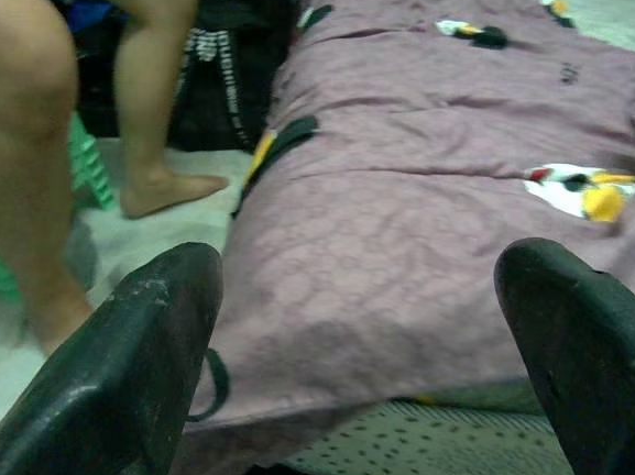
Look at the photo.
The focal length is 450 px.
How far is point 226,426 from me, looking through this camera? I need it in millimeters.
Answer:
Around 252 mm.
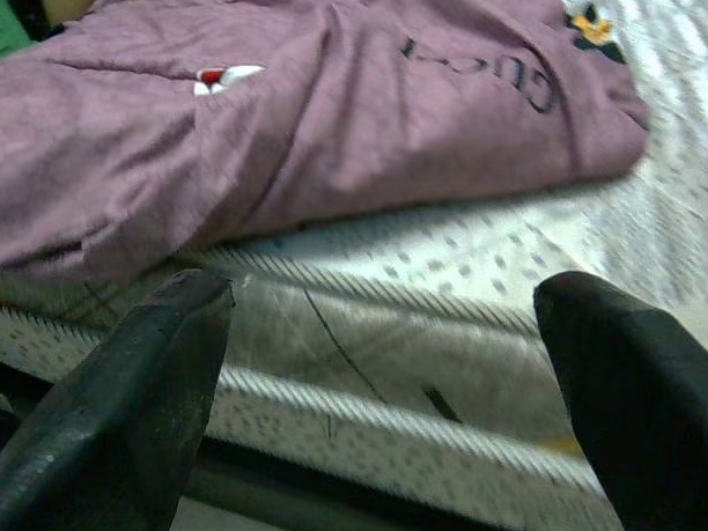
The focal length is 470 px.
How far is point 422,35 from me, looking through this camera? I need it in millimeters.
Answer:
Around 278 mm.
